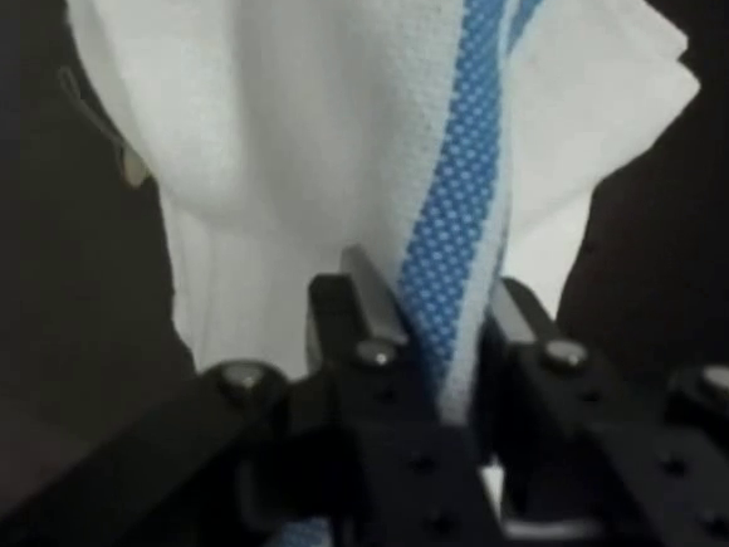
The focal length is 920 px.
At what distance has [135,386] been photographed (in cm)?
29.7

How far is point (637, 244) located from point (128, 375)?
167mm

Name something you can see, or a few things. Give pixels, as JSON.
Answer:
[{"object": "white kitchen towel", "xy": [290, 34]}]

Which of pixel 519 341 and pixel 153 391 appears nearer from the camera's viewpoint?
pixel 519 341

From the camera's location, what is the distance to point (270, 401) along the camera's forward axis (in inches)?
4.53

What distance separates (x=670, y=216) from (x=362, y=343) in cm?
18.7

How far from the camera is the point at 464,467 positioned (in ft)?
0.332

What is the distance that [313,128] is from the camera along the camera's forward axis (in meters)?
0.151

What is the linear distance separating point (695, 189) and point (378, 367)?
0.190m

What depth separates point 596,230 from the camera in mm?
306

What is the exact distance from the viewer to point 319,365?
137 mm

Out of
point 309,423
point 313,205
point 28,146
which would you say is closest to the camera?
point 309,423

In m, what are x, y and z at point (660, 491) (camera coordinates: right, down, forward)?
(0.030, 0.022, 0.102)

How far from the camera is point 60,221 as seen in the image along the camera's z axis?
0.892 ft

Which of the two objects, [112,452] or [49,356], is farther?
[49,356]

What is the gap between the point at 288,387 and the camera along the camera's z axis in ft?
0.393

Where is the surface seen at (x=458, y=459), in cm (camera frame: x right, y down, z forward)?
(1.0, 2.0, 10.2)

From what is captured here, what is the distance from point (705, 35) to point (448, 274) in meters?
0.166
